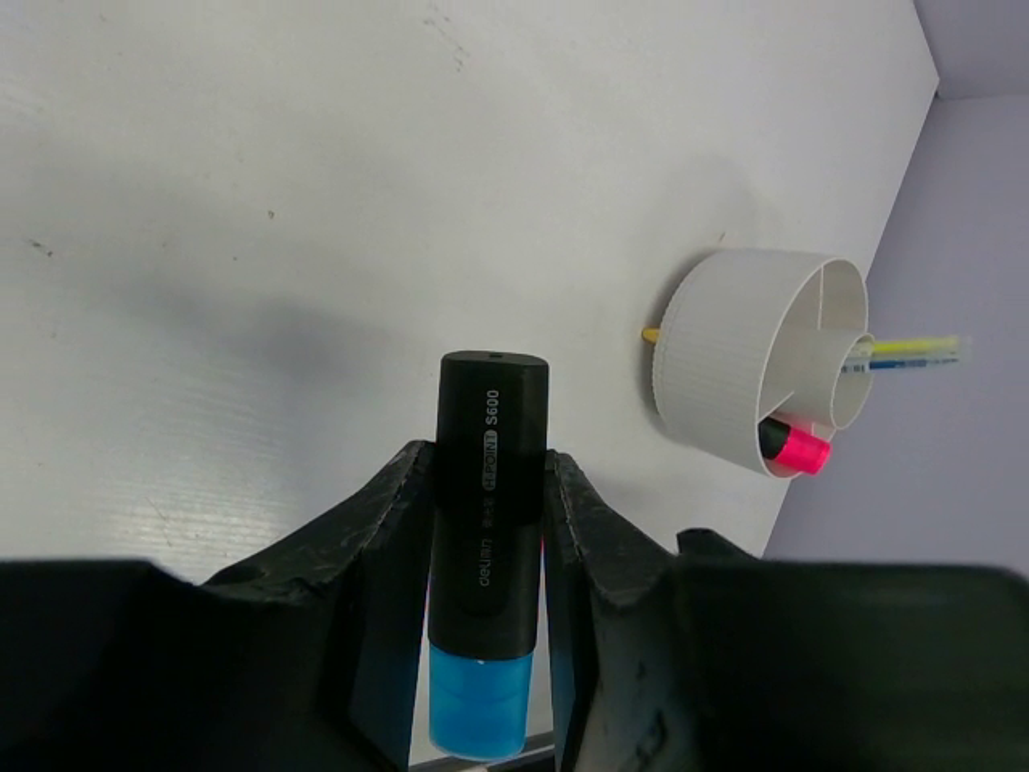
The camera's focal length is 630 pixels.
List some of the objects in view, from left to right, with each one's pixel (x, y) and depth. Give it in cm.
- white pen holder: [746, 336], 36.6 cm
- blue pen: [852, 365], 39.4 cm
- yellow pen: [955, 344], 36.9 cm

